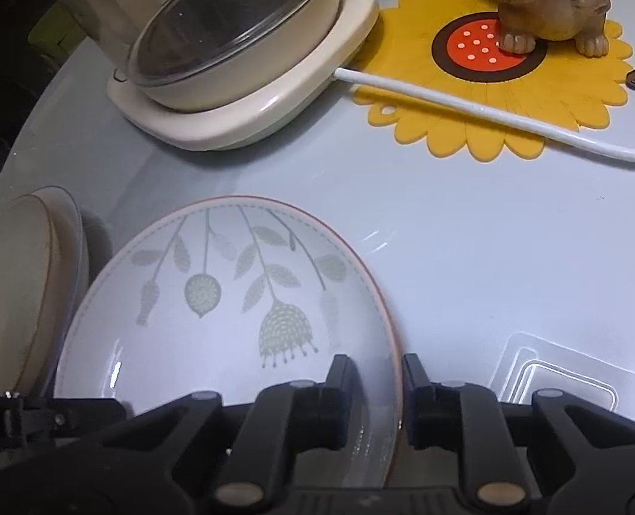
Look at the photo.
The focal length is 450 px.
- Check the photo: how much farther is the spot at pixel 479,69 than the pale round table seen at 605,277?
1: 7 centimeters 2: 10 centimeters
- 1
- For this image, determine the depth of the spot at pixel 452,255.
1: 19 centimeters 2: 12 centimeters
- 1
- What's the length of the vector from the pale round table seen at 605,277 to the yellow flower mat seen at 502,86?
1: 22 centimeters 2: 6 centimeters 3: 12 centimeters 4: 42 centimeters
- 3
- Is the yellow flower mat seen at 502,86 located more distant from the camera compared to the spot at pixel 204,1?
1: Yes 2: No
- 1
- Who is nearer to the camera, the spot at pixel 117,231 or the spot at pixel 141,354?
1: the spot at pixel 141,354 2: the spot at pixel 117,231
- 1
- Tell me how far into the scene the spot at pixel 566,63 sits, measured from the camera.
1: 21 centimeters 2: 10 centimeters
- 1
- What is the distance between the camera and the spot at pixel 538,42?
1: 15 centimeters 2: 22 centimeters
- 2
- Any idea how far the spot at pixel 452,255 is from the spot at pixel 538,42?
1: 8 centimeters 2: 4 centimeters 3: 2 centimeters 4: 15 centimeters
- 4
